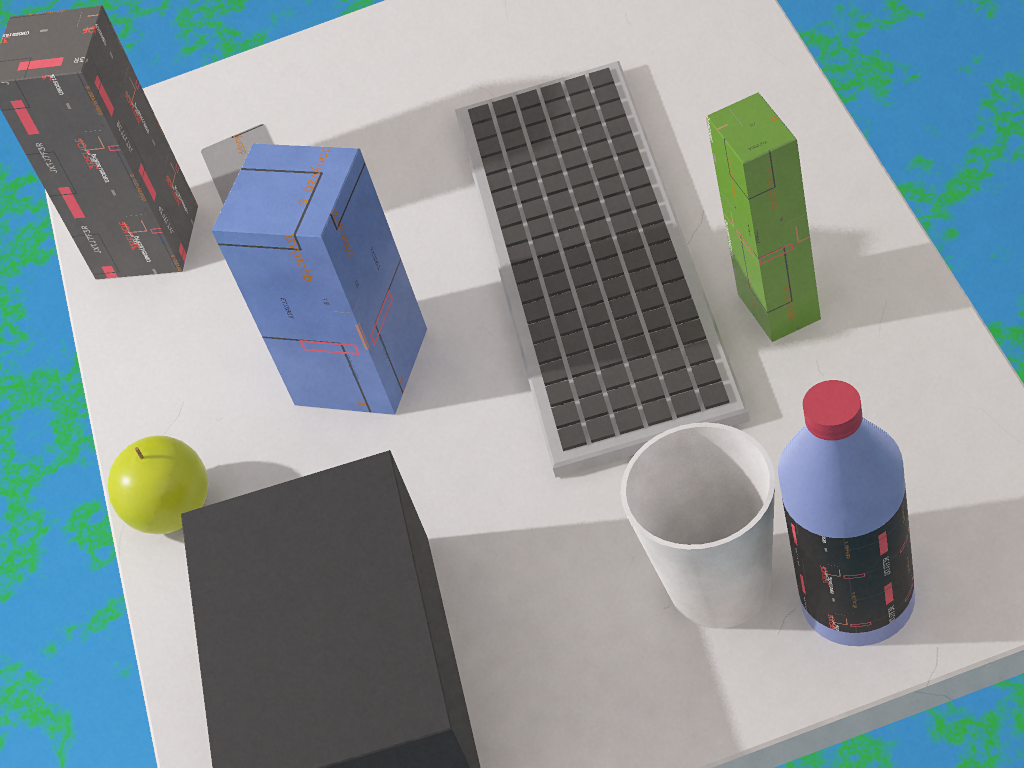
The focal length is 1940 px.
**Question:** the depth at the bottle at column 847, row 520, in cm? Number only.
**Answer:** 103

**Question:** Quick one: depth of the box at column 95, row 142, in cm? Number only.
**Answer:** 134

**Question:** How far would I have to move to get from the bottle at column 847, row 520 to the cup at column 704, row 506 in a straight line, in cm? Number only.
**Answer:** 15

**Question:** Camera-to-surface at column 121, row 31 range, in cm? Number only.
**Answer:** 305

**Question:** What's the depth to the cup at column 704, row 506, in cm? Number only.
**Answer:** 117

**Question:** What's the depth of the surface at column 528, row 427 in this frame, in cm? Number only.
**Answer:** 128

